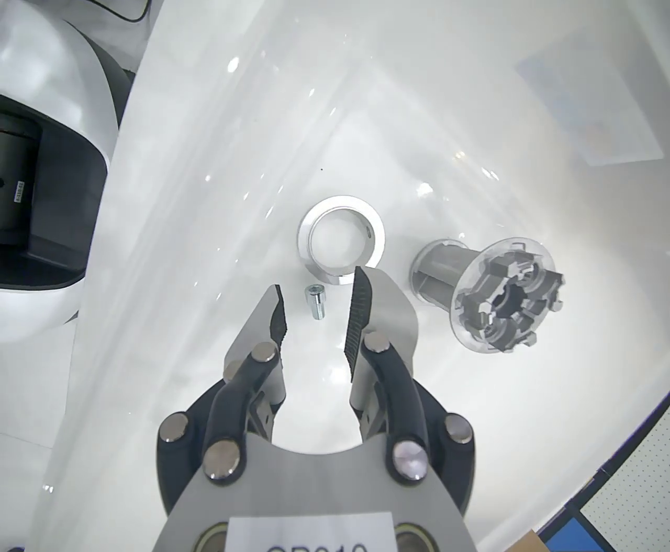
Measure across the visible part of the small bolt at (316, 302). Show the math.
Real span ≈ 2.5 cm
Edge pixels: (313, 284), (319, 320)
Apparent span = √((319 - 313)² + (320 - 284)²) = 36 px
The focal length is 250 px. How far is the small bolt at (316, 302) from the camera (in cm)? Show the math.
Depth = focal length · real span / apparent span = 250 · 2.5 / 36 = 17.4 cm
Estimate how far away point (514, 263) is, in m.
0.105
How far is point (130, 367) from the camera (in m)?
0.161
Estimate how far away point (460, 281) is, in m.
0.113
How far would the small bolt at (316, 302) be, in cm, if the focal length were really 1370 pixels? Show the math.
Depth = focal length · real span / apparent span = 1370 · 2.5 / 36 = 95.1 cm
